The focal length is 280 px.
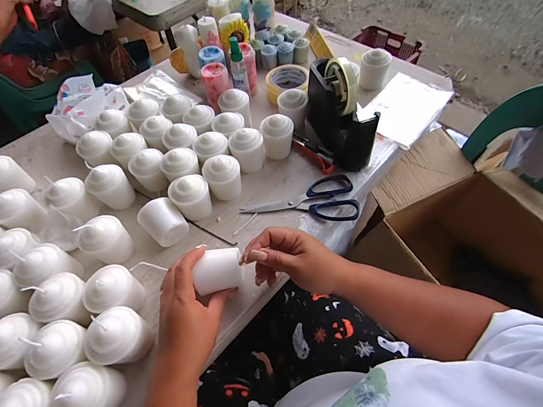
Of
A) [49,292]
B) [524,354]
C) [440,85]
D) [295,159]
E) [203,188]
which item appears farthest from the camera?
[440,85]

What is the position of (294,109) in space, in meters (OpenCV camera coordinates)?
(0.042, -0.172, 0.514)

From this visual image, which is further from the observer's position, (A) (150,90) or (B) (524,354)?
(A) (150,90)

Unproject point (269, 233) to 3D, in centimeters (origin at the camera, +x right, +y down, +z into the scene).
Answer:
(-0.3, 3.6, 33.8)

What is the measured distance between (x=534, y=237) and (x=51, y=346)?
2.675 ft

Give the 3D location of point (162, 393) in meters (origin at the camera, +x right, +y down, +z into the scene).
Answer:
(-0.109, 0.190, 0.281)

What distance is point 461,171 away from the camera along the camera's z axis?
0.607 m

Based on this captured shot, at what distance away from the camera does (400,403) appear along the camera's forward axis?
0.729 ft

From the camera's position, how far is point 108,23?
3.309 ft

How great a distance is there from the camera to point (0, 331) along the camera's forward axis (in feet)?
1.002

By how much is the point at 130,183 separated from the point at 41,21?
47.30 inches

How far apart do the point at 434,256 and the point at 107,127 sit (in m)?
0.770

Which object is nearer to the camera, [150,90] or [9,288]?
[9,288]

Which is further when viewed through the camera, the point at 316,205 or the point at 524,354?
the point at 316,205

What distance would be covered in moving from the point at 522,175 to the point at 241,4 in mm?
747

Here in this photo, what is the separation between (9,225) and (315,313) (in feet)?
1.636

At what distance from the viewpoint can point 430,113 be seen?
57.9cm

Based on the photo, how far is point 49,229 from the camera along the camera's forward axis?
1.389 feet

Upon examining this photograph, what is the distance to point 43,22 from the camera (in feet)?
3.754

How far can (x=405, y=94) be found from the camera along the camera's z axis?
618 millimetres

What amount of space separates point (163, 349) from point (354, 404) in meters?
0.199

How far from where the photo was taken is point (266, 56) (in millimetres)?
641

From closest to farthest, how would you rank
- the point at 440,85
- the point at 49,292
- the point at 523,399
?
the point at 523,399 → the point at 49,292 → the point at 440,85
